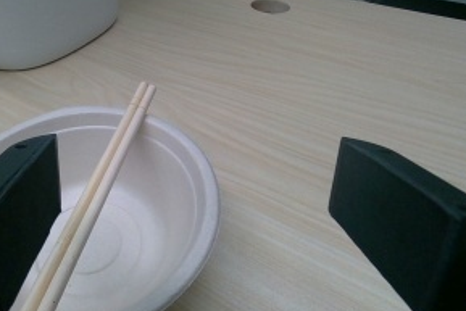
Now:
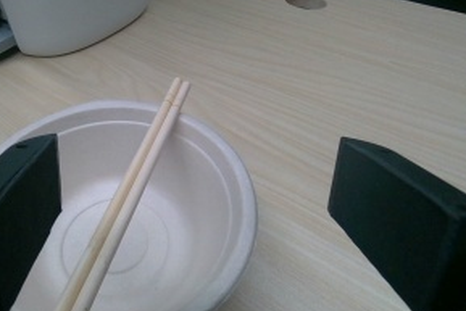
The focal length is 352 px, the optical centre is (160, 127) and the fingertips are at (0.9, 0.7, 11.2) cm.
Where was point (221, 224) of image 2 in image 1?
[188, 217]
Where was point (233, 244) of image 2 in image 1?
[197, 233]
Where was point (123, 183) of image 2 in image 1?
[90, 183]
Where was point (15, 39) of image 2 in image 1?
out of view
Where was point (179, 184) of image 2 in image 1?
[149, 183]
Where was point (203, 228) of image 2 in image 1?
[173, 222]
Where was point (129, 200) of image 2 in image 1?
[96, 199]
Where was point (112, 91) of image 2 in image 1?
[83, 99]
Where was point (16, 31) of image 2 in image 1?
out of view
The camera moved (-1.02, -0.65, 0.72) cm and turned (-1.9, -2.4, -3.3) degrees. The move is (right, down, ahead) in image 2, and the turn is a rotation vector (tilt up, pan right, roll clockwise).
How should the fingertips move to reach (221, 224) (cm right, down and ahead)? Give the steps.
Match in image 1: (188, 217)
Lens distortion: small
Corrected for the turn = (188, 217) rotated by (1.9, 2.4, 3.3) degrees = (198, 207)
Disparity in x = 198 - 221 = -23 px
Pixels from centre = 198 - 160 = 38 px
Depth = (focal length · move right - pixels from centre · move ahead) / disparity = (352 · (-1.02) - 38 · 0.72) / (-23) = (-359.04 - 27.36) / (-23) = -386.4 / (-23) = 16.8 cm
Right of the camera = (x - centre x) · depth / focal length = (221 - 160) · 16.8 / 352 = 2.9 cm
Down from the camera = (y - centre y) · depth / focal length = (224 - 127) · 16.8 / 352 = 4.6 cm
Offset = (right, down, depth) - fingertips = (2.9, 4.6, 16.8) - (0.9, 0.7, 11.2) = (2.0, 3.9, 5.6) cm
Would the fingertips close on that exact spot? no
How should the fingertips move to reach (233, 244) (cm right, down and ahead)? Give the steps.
Match in image 1: (197, 233)
Lens distortion: small
Corrected for the turn = (197, 233) rotated by (1.9, 2.4, 3.3) degrees = (206, 223)
Disparity in x = 206 - 233 = -27 px
Pixels from centre = 206 - 160 = 46 px
Depth = (focal length · move right - pixels from centre · move ahead) / disparity = (352 · (-1.02) - 46 · 0.72) / (-27) = (-359.04 - 33.12) / (-27) = -392.16 / (-27) = 14.5 cm
Right of the camera = (x - centre x) · depth / focal length = (233 - 160) · 14.5 / 352 = 3.0 cm
Down from the camera = (y - centre y) · depth / focal length = (244 - 127) · 14.5 / 352 = 4.8 cm
Offset = (right, down, depth) - fingertips = (3.0, 4.8, 14.5) - (0.9, 0.7, 11.2) = (2.1, 4.1, 3.3) cm
Would the fingertips close on that exact spot? no
